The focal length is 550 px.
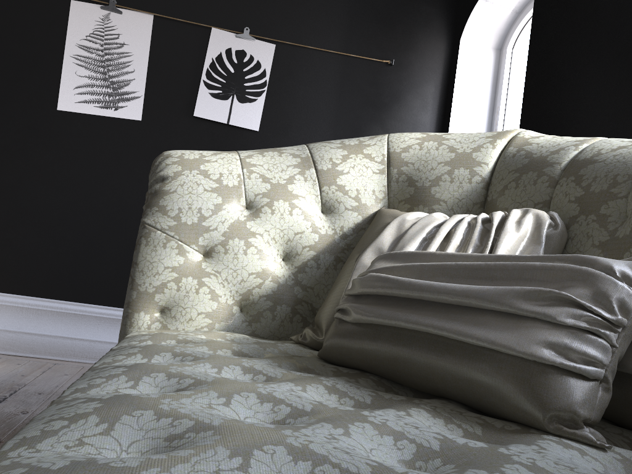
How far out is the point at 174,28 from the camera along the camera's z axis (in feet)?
10.9

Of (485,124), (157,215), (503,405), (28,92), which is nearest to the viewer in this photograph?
(503,405)

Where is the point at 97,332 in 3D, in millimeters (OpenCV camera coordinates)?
(-1246, 486, 3126)

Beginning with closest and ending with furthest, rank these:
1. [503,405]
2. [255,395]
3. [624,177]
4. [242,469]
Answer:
[242,469] → [255,395] → [503,405] → [624,177]

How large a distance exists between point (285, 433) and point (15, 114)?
128 inches

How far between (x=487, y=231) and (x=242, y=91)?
2525 mm

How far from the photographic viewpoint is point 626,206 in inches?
43.5

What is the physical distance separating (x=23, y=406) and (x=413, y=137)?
1719 millimetres

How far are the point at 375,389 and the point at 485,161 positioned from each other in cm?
88

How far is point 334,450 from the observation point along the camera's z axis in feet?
1.42

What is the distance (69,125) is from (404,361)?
296cm

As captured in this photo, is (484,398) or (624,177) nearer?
(484,398)

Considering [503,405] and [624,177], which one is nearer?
[503,405]

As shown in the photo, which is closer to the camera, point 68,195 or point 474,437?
point 474,437

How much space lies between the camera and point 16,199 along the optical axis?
3.08 metres

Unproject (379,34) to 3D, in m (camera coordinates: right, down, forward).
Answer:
(0.42, -1.42, 3.63)

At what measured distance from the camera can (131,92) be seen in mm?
3247

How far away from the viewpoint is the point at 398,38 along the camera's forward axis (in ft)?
12.0

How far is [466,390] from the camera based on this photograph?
0.71 meters

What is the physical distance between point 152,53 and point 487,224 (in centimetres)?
272

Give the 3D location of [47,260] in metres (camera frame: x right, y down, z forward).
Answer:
(-1.52, 0.07, 3.10)

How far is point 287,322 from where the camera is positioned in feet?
4.82

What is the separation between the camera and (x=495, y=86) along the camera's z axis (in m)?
3.71
